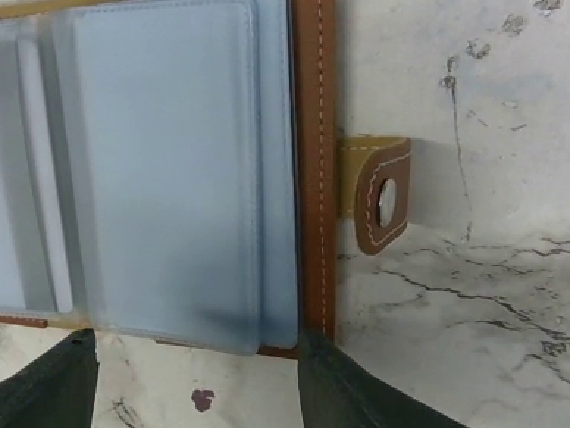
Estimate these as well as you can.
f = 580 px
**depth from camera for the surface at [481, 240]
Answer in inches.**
5.9 in

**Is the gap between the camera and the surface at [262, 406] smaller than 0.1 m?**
no

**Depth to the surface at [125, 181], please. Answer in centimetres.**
16.4 cm

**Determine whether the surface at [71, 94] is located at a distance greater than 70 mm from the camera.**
yes

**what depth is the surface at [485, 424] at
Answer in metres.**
0.161 m

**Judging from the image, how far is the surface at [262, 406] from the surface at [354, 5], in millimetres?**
119 mm

